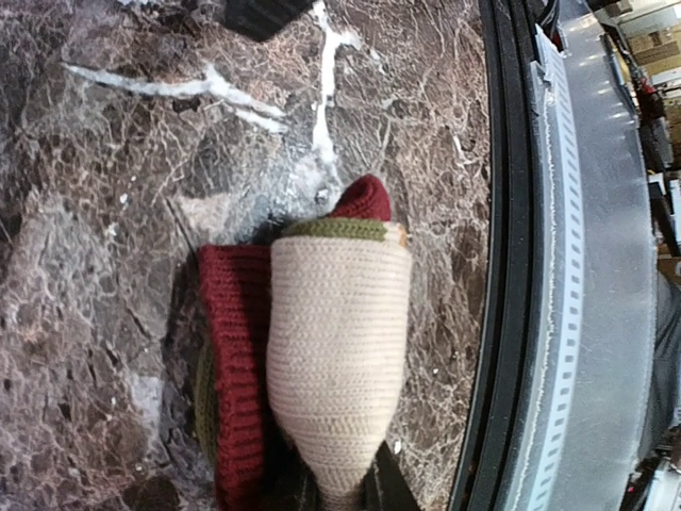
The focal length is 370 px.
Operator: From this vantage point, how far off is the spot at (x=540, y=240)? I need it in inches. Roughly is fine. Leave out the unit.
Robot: 8
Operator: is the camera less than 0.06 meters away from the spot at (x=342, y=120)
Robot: No.
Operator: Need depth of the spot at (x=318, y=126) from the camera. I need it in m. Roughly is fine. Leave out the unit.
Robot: 0.12
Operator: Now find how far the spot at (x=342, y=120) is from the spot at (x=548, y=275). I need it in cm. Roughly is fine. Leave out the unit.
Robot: 15
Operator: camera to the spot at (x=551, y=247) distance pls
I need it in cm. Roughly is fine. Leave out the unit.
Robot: 19
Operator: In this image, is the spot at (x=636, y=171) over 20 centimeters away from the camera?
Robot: Yes.
